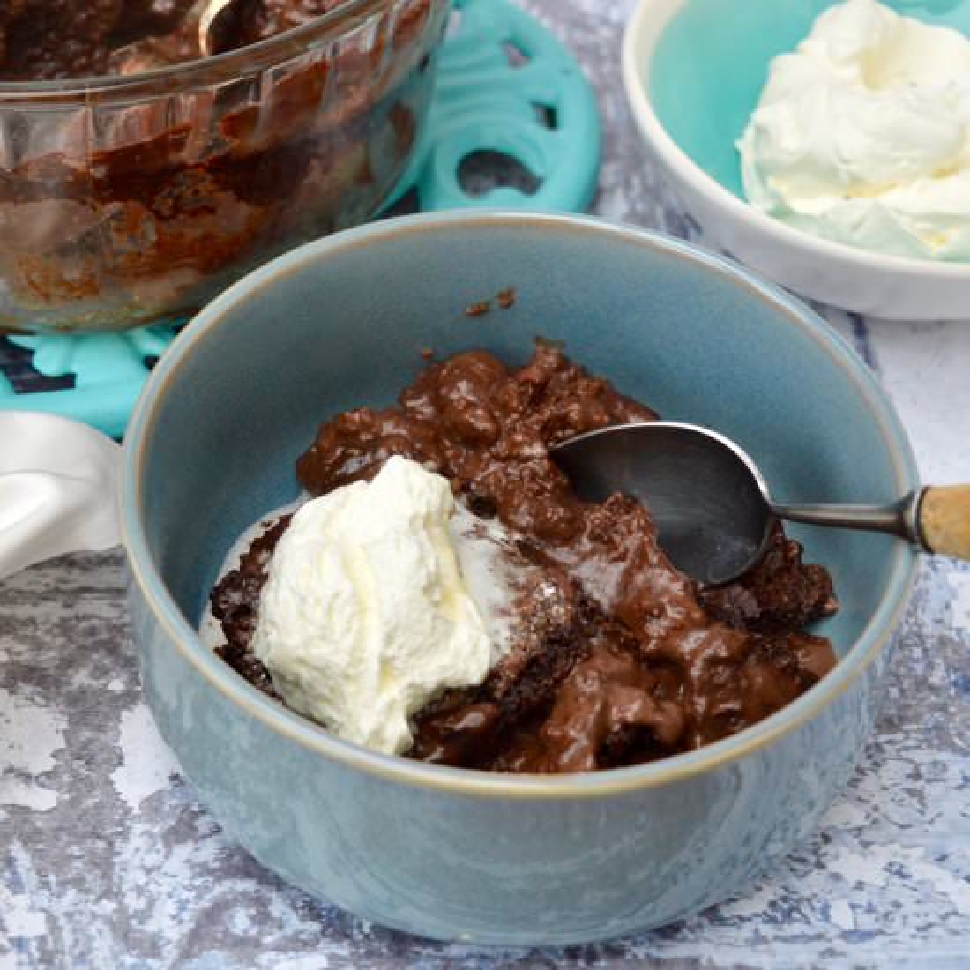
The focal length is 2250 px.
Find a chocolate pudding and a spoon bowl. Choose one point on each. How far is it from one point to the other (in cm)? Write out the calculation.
Chocolate pudding: at (572, 593), depth ≈ 41.1 cm
Spoon bowl: at (679, 491), depth ≈ 43.7 cm
Difference in the image plane ≈ 2.9 cm
Depth difference = 43.7 - 41.1 = 2.6 cm
Total distance = √(difference in the image plane² + depth difference²) = √(2.9² + 2.6²) = 3.9 cm
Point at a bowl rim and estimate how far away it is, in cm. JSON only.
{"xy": [454, 775], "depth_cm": 35.2}
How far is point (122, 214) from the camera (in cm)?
44.8
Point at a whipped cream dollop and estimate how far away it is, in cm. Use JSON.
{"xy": [373, 605], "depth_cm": 39.4}
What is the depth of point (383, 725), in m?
0.387
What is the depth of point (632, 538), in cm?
41.9
